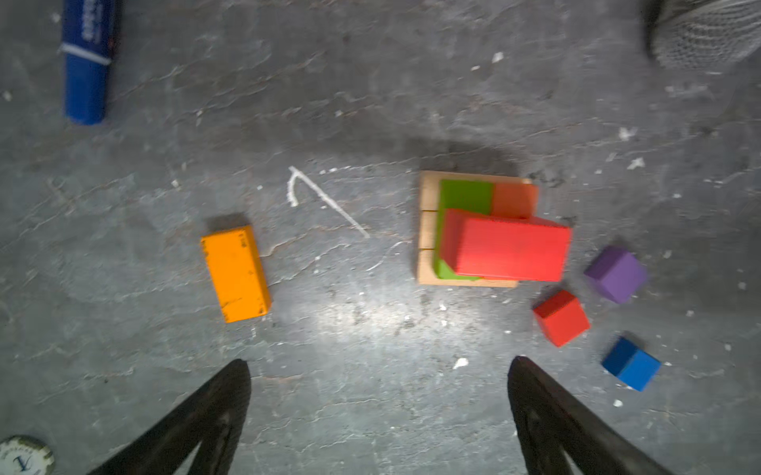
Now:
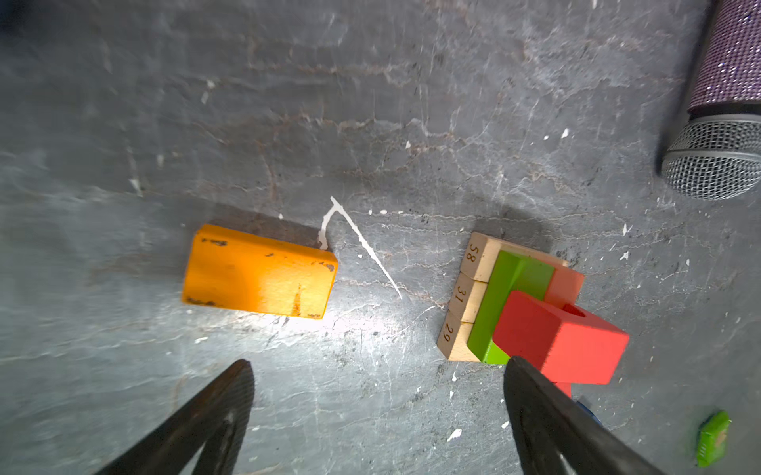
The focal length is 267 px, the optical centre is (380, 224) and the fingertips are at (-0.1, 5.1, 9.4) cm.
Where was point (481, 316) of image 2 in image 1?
[437, 240]
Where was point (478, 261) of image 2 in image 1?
[422, 193]
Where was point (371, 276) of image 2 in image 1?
[337, 222]
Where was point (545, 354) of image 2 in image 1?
[457, 254]
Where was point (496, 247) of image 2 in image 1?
[436, 178]
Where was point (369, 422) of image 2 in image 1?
[369, 345]
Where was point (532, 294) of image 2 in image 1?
[470, 210]
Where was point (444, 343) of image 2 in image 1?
[417, 272]
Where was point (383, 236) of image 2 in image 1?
[339, 188]
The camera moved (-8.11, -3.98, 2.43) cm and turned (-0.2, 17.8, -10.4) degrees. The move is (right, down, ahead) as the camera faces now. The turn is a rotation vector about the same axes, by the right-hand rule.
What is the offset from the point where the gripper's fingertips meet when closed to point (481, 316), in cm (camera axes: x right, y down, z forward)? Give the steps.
In image 1: (437, 240)
Lens distortion: small
With the camera's turn undone = (437, 240) rotated by (0.2, -17.8, 10.4) degrees = (350, 241)
Disparity in x = 350 - 481 = -131 px
Pixels from centre = 350 - 380 = -30 px
Depth = (focal length * move right - pixels from centre * move ahead) / disparity = (267 * (-8.11) - (-30) * 2.43) / (-131) = (-2165.37 - (-72.9)) / (-131) = -2092.47 / (-131) = 16.0 cm
Right of the camera: about 6.1 cm
Down from the camera: about 5.1 cm
Offset = (right, down, depth) - fingertips = (6.1, 5.1, 16.0) - (-0.1, 5.1, 9.4) = (6.2, 0.0, 6.6) cm
If I closed now, would that point be between the fingertips? no
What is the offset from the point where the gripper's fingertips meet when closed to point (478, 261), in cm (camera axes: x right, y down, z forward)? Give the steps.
In image 1: (422, 193)
Lens distortion: small
With the camera's turn undone = (422, 193) rotated by (0.2, -17.8, 10.4) degrees = (344, 193)
Disparity in x = 344 - 478 = -134 px
Pixels from centre = 344 - 380 = -36 px
Depth = (focal length * move right - pixels from centre * move ahead) / disparity = (267 * (-8.11) - (-36) * 2.43) / (-134) = (-2165.37 - (-87.48)) / (-134) = -2077.89 / (-134) = 15.5 cm
Right of the camera = (x - centre x) * depth / focal length = (478 - 380) * 15.5 / 267 = 5.7 cm
Down from the camera = (y - centre y) * depth / focal length = (261 - 224) * 15.5 / 267 = 2.1 cm
Offset = (right, down, depth) - fingertips = (5.7, 2.1, 15.5) - (-0.1, 5.1, 9.4) = (5.8, -3.0, 6.1) cm
If I closed now, would that point be between the fingertips? no
